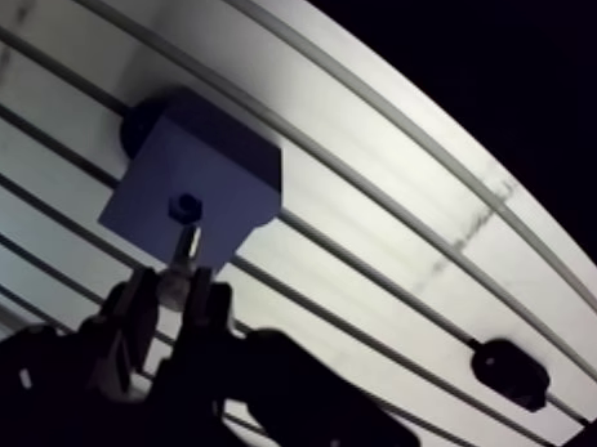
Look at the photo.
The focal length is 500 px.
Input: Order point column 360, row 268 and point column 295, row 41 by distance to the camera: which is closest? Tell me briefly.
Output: Point column 295, row 41 is in front.
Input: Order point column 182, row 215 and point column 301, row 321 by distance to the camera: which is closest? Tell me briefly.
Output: Point column 182, row 215 is in front.
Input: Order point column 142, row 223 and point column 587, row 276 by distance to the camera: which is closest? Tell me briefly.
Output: Point column 142, row 223 is in front.
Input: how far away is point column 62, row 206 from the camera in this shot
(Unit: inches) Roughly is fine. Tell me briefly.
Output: Roughly 13 inches from the viewpoint.
